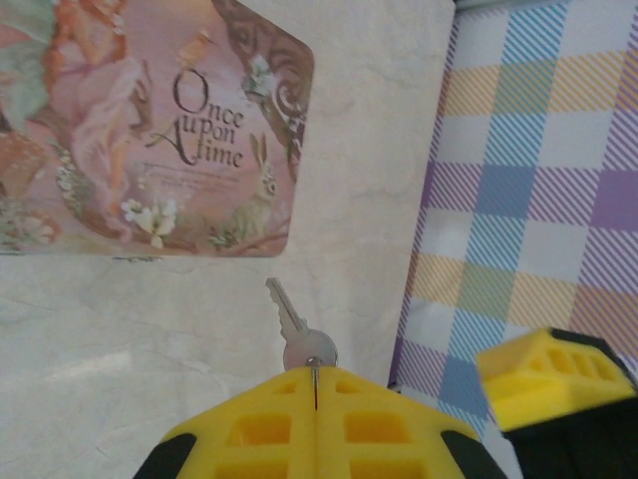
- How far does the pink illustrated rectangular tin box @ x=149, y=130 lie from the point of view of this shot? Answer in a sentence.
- The pink illustrated rectangular tin box @ x=149, y=130 has a depth from the camera of 237 millimeters.
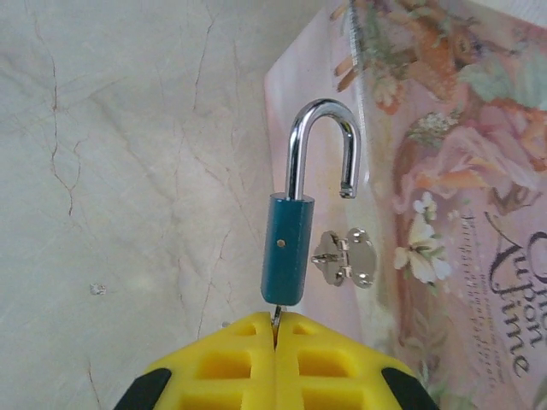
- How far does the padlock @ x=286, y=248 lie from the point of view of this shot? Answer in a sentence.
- The padlock @ x=286, y=248 has a depth from the camera of 75 millimeters.
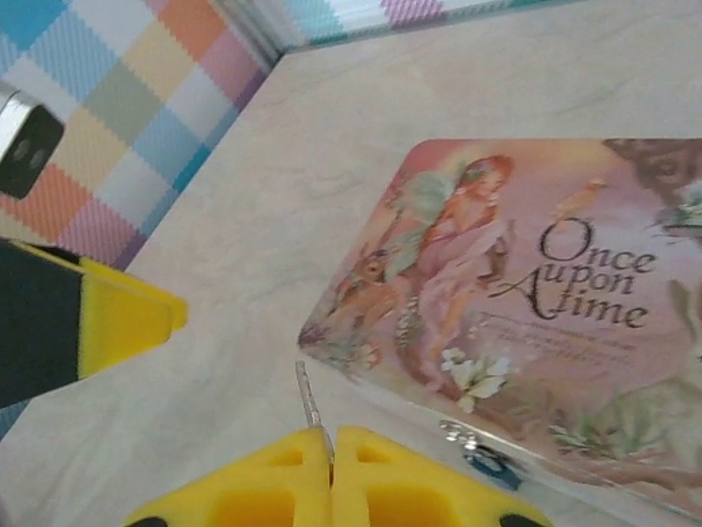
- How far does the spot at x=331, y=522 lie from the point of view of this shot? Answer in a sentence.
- The spot at x=331, y=522 has a depth from the camera of 63 millimeters.
